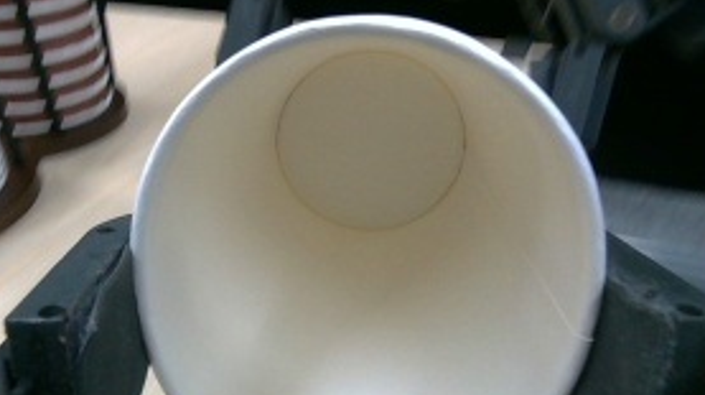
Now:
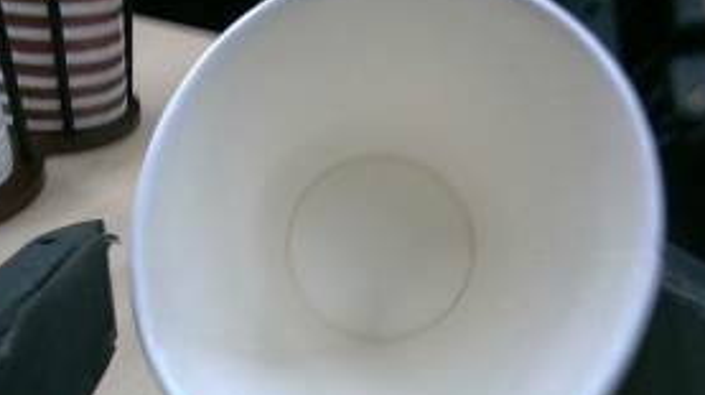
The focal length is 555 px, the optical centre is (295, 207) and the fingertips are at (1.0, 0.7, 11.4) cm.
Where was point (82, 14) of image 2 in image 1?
[52, 10]
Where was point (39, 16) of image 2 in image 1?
[9, 20]
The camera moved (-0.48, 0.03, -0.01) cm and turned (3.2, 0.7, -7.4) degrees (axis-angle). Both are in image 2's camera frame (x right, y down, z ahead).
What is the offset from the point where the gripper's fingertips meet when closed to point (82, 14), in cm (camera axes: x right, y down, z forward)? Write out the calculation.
Same point in image 1: (52, 10)
Lens distortion: small
Without the rotation = (52, 10) rotated by (-3.2, -0.7, 7.4) degrees = (74, 14)
Shift in x = 74 - 82 = -8 px, too small to triangulate
Depth: about 31.2 cm
Right of the camera = (x - centre x) * depth / focal length = (82 - 295) * 31.2 / 555 = -12.0 cm
Down from the camera = (y - centre y) * depth / focal length = (14 - 207) * 31.2 / 555 = -10.8 cm
Offset = (right, down, depth) - fingertips = (-12.0, -10.8, 31.2) - (1.0, 0.7, 11.4) = (-13.0, -11.5, 19.8) cm
Between the fingers? no
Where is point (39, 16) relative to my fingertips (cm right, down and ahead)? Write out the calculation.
Same point in image 1: (9, 20)
Lens distortion: small
Without the rotation = (9, 20) rotated by (-3.2, -0.7, 7.4) degrees = (30, 18)
Shift in x = 30 - 39 = -9 px, too small to triangulate
Depth: about 30.2 cm
Right of the camera: about -14.1 cm
Down from the camera: about -10.5 cm
Offset = (right, down, depth) - fingertips = (-14.1, -10.5, 30.2) - (1.0, 0.7, 11.4) = (-15.1, -11.2, 18.8) cm
Between the fingers? no
